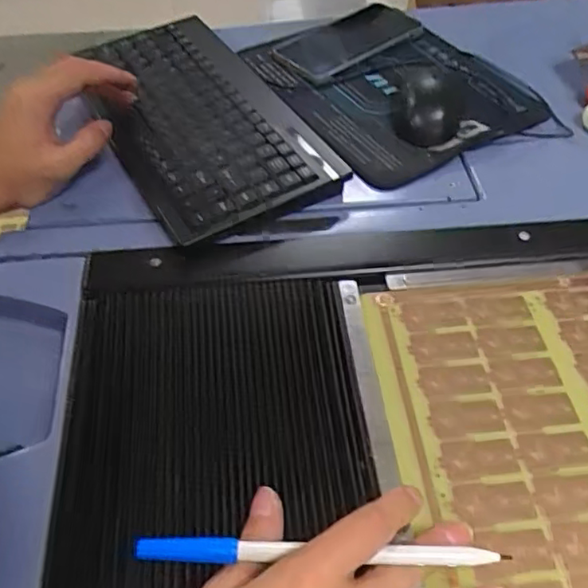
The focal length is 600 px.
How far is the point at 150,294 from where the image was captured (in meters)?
0.412

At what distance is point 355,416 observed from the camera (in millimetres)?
362

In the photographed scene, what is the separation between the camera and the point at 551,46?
0.715 meters

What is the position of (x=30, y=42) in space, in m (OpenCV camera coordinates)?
(-0.465, -0.444, 1.052)

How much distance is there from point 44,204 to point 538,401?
0.385 m

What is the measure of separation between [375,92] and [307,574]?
0.457 meters

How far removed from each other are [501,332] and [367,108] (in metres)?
0.270

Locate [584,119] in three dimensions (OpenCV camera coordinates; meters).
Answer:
(0.289, -0.173, 0.594)

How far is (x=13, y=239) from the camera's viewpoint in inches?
17.56

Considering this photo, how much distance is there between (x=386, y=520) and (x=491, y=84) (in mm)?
456

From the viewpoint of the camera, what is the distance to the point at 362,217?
0.477m

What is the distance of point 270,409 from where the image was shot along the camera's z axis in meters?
0.369

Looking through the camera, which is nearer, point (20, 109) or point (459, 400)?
point (459, 400)

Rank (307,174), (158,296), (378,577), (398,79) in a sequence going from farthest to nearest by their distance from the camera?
(398,79)
(307,174)
(158,296)
(378,577)

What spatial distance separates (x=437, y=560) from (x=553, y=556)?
74 mm

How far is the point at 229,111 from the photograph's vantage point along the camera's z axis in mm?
505

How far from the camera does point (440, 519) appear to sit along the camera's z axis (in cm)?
31.9

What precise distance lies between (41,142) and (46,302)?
0.126m

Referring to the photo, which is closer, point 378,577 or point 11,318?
point 378,577

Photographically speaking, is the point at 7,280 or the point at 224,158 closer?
the point at 7,280

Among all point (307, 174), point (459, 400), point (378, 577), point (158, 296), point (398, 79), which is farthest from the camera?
point (398, 79)

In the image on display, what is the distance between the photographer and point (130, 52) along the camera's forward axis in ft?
1.874

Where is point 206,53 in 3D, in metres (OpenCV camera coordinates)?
(-0.083, -0.227, 0.565)
